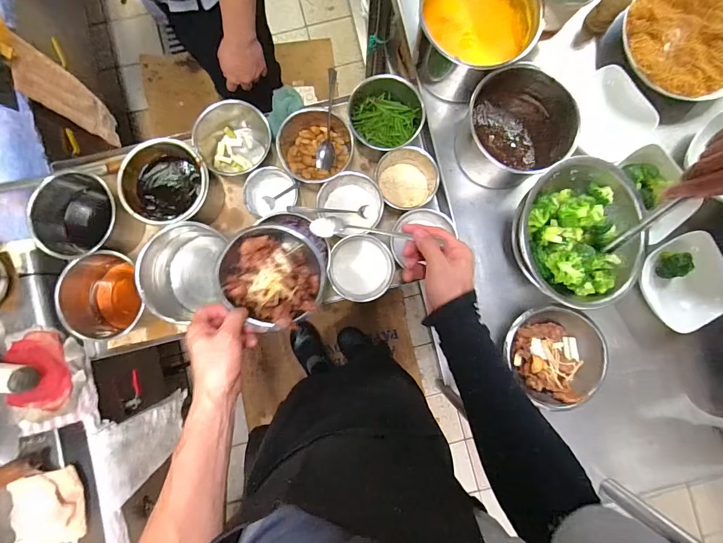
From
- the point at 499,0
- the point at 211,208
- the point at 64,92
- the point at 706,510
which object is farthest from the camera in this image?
the point at 706,510

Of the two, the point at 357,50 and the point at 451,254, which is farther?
the point at 357,50

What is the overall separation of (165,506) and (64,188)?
1.949 ft

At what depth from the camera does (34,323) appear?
70.7 centimetres

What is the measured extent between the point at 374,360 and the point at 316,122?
1.004 metres

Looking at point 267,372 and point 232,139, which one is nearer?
point 232,139

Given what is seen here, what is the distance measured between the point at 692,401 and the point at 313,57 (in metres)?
1.629

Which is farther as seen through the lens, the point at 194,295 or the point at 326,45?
the point at 326,45

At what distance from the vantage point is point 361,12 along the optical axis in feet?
4.152

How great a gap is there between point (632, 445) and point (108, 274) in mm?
1049

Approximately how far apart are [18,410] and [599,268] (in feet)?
3.438

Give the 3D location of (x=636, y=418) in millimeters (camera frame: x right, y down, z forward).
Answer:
(494, 265, 661)

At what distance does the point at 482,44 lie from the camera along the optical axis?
63.0 centimetres

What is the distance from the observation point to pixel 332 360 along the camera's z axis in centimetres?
144.8

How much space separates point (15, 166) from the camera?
28.63 inches

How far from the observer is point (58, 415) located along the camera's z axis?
0.680 m

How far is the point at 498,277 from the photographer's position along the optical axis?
2.183ft

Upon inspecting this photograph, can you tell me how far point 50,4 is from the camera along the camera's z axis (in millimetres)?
1052

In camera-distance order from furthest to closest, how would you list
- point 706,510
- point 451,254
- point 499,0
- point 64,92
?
point 706,510 > point 64,92 > point 499,0 > point 451,254

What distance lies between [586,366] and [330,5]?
1644mm

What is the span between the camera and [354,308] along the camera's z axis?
1482 mm

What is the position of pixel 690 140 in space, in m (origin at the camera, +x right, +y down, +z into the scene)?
(0.597, -0.236, 0.666)

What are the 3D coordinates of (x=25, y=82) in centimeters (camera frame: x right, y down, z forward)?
(-71.6, -40.2, 78.3)
